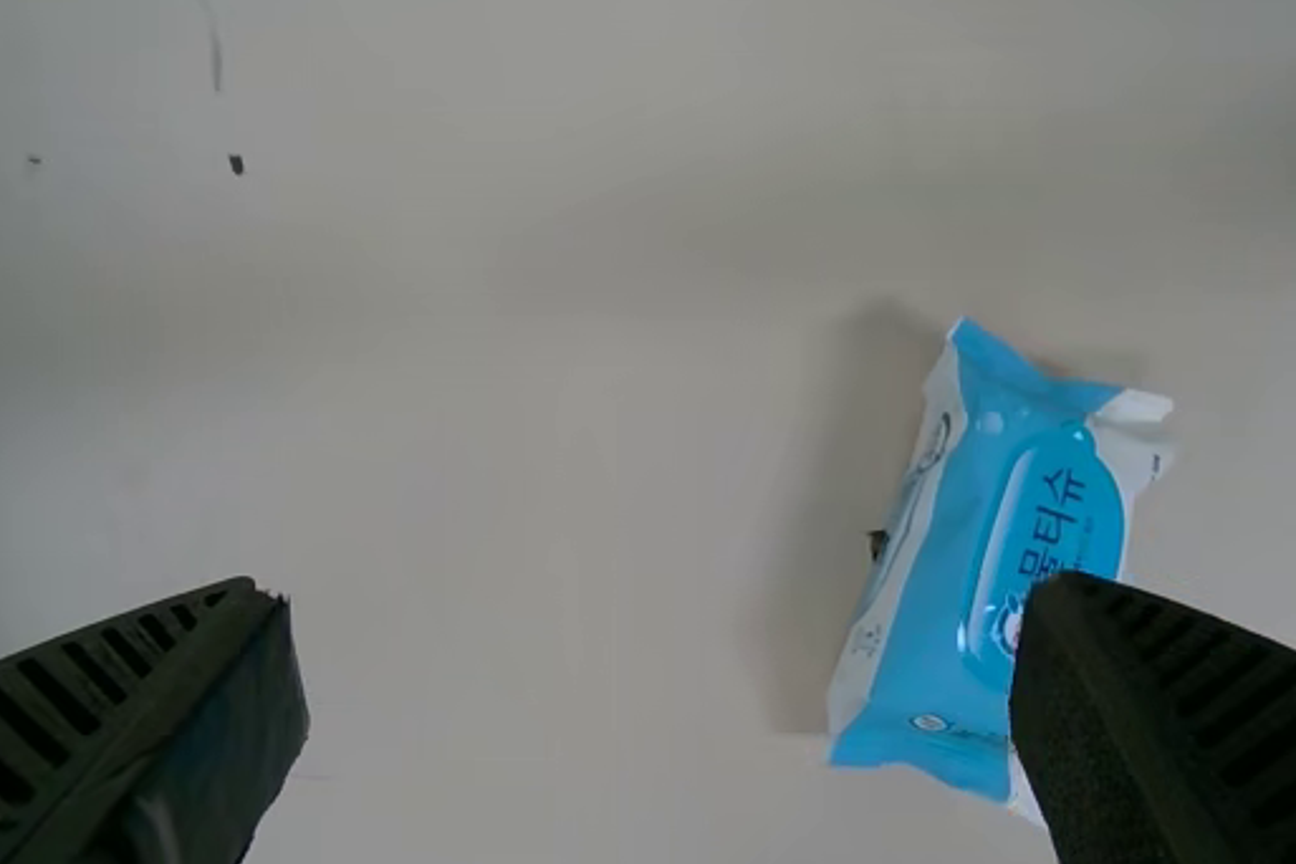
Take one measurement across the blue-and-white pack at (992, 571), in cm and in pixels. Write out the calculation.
Physical span ≈ 13.4 cm
Edges: (922, 768), (1061, 380)
Span in the image = √((1061 - 922)² + (768 - 380)²) = 412 px
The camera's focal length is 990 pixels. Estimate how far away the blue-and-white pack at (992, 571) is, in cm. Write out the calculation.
Depth = focal length · physical span / span in the image = 990 · 13.4 / 412 = 32.2 cm
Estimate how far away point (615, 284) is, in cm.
33.5
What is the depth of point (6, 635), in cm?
28.6
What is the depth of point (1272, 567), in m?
0.370
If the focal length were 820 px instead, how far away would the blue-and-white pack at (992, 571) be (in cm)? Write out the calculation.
Depth = focal length · physical span / span in the image = 820 · 13.4 / 412 = 26.7 cm
